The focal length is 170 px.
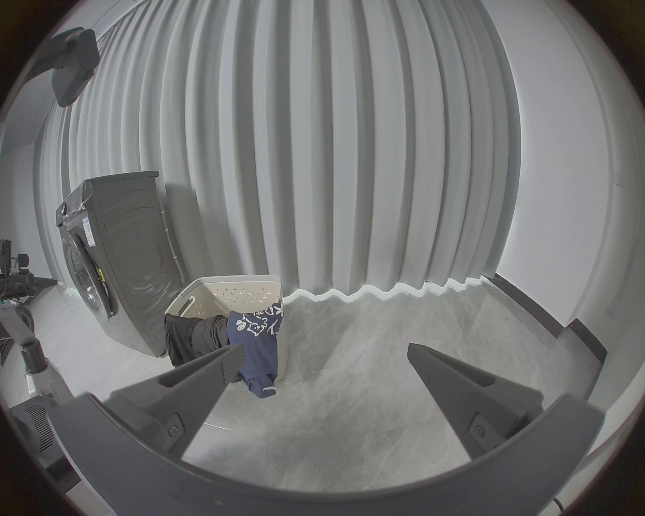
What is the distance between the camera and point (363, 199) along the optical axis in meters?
0.839

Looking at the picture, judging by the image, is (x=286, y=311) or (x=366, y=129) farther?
(x=286, y=311)

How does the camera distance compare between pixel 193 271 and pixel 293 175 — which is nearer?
pixel 293 175

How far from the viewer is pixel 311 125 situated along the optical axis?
676 millimetres

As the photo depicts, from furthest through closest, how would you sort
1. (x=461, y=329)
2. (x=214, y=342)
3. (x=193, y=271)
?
(x=193, y=271) > (x=461, y=329) > (x=214, y=342)

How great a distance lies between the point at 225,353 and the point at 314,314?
90.0 cm

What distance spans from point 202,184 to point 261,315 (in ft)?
2.571

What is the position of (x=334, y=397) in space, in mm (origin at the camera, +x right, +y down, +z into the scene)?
(40, 502, 522)

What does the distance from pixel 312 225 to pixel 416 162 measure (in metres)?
0.652

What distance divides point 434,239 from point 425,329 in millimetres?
523

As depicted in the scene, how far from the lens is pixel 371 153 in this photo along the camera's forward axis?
30.68 inches

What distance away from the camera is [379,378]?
0.581 m

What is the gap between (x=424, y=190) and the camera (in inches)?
32.78

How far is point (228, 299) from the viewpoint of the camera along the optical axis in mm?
673

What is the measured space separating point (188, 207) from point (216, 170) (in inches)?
10.89

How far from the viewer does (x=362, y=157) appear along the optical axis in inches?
29.34

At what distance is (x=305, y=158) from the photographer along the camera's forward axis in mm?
758

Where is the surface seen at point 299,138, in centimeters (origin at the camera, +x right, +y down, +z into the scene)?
(-11.0, -56.9, 73.4)

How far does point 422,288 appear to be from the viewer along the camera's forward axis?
1.075m

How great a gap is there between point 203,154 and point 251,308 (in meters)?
0.808

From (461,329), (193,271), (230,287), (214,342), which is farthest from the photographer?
(193,271)

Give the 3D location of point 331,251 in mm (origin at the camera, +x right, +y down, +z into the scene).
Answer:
(50, -37, 989)

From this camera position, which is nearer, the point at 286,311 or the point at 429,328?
the point at 429,328
